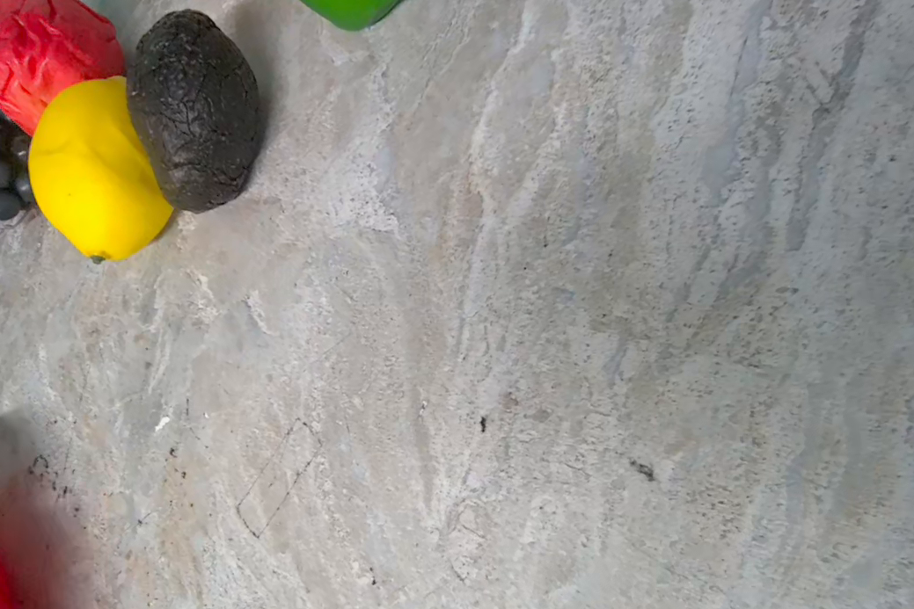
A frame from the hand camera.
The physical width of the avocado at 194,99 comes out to 5.8 centimeters.
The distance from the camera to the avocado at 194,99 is 25.8 centimeters.
